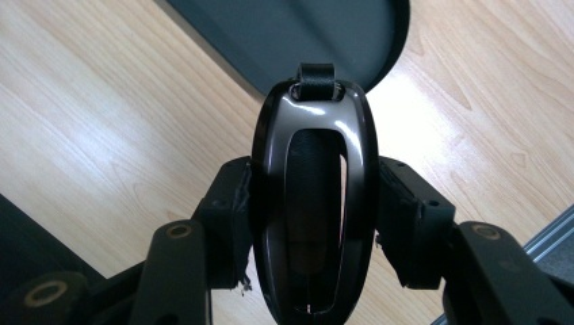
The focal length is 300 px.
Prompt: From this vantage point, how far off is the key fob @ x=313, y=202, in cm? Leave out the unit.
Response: 8.5

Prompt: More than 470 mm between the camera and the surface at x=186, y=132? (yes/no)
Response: no

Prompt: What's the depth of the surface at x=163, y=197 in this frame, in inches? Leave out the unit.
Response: 11.5

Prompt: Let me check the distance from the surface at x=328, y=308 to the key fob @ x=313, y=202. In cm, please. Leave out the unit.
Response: 3.4

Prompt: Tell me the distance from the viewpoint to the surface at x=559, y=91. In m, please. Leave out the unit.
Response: 0.283

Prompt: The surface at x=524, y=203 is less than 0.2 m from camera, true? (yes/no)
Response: no

